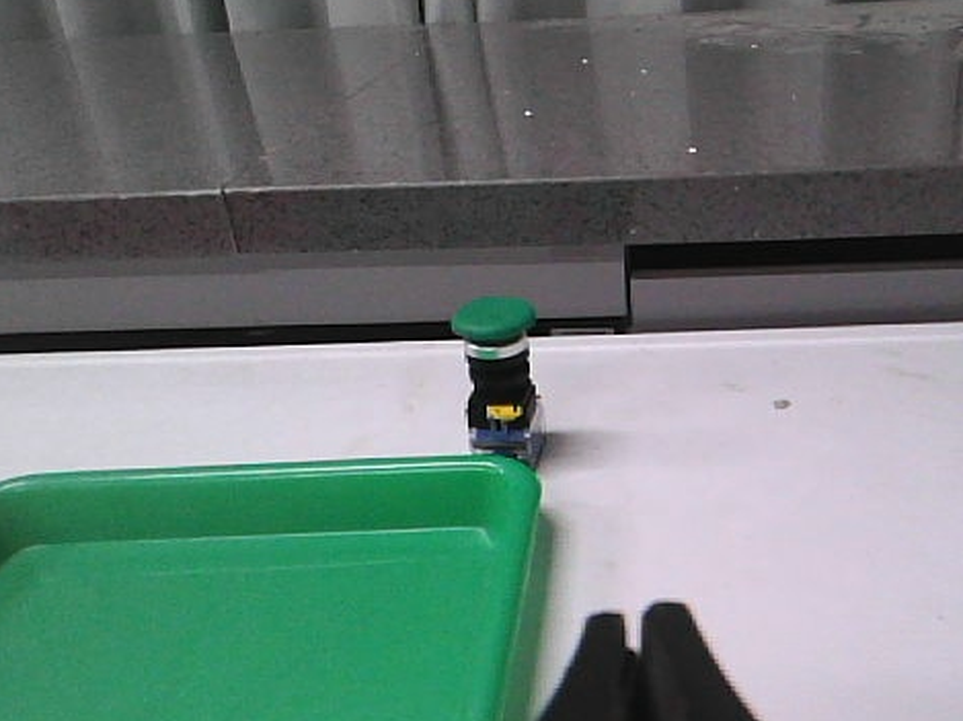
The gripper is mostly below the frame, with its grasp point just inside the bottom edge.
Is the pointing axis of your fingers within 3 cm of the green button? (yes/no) No.
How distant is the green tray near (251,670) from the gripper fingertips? 29.7 cm.
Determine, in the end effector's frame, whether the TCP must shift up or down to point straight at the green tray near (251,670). Down.
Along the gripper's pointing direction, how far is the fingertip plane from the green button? 33.7 cm.
